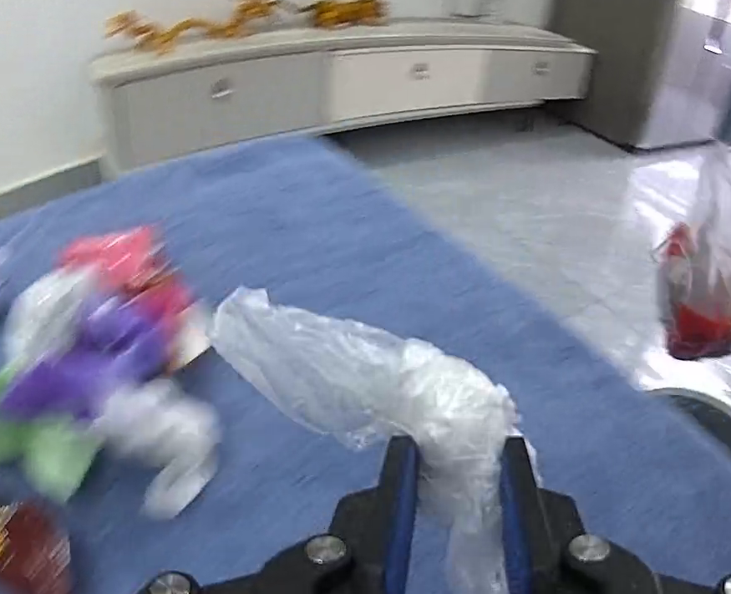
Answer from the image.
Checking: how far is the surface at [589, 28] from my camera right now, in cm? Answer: 179.8 centimetres
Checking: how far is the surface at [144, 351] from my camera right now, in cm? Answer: 22.4 centimetres
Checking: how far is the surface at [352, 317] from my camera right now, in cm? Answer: 30.3 centimetres
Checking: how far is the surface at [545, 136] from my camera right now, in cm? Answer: 191.1 centimetres
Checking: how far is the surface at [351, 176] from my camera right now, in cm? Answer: 44.5 centimetres
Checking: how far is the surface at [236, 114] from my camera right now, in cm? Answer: 130.0 centimetres
